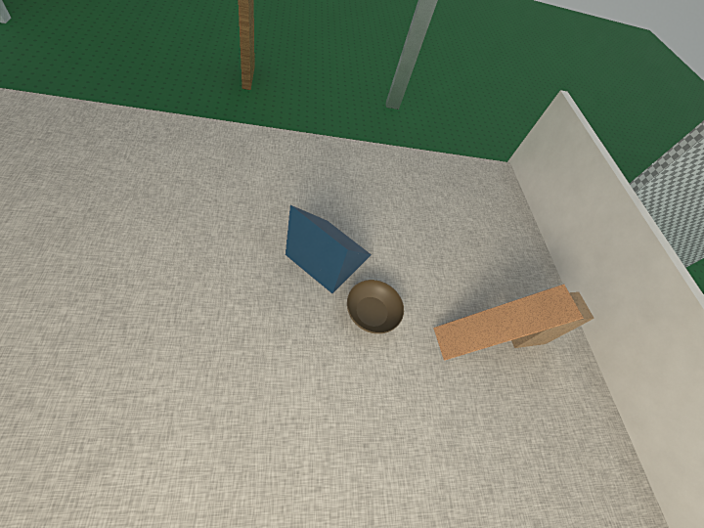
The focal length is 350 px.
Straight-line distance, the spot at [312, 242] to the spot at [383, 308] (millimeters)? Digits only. 187
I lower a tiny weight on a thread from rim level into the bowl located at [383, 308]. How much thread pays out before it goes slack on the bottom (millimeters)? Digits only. 26
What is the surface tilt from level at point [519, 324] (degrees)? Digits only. 39
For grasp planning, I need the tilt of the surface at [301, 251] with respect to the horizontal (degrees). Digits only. 90
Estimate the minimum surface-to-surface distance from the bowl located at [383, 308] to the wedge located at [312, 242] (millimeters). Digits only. 25
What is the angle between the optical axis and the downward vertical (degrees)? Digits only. 35
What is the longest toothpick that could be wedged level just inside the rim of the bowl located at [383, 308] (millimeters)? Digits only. 104
